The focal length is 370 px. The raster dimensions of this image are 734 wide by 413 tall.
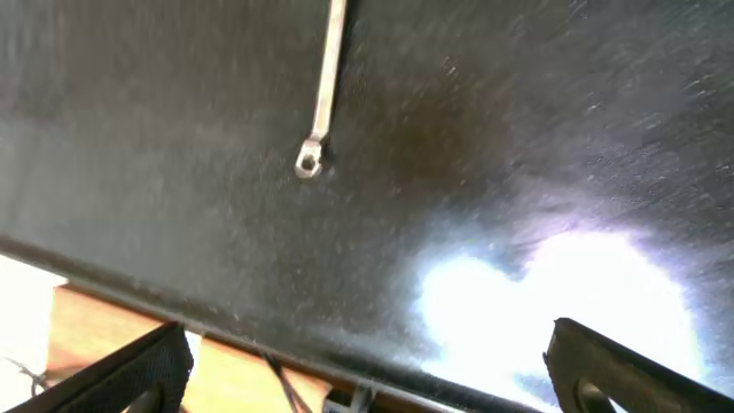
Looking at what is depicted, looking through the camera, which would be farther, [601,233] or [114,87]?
[114,87]

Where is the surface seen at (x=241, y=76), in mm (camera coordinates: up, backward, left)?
(108, -306, 97)

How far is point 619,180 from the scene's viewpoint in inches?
8.89

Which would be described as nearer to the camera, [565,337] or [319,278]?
[565,337]

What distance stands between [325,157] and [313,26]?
10.1cm

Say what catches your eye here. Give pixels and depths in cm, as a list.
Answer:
- black mat (172, 172): 33.3 cm
- black tabletop (516, 138): 24.3 cm
- slim silver metal wrench (327, 80): 27.9 cm

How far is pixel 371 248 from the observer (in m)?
0.277

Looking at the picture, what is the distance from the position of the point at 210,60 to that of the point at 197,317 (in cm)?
22.5

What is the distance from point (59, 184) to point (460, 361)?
42.1cm

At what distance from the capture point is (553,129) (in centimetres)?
23.7

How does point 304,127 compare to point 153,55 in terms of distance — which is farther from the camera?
point 153,55

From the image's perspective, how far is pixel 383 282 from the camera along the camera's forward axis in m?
0.275

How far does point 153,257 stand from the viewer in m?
0.345

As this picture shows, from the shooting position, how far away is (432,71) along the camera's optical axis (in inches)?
10.18

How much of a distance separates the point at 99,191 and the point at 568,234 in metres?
0.411

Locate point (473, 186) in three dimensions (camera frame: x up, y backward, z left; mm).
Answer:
(14, -253, -78)

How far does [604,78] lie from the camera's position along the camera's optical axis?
0.741 ft

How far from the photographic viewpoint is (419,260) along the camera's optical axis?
26.6cm
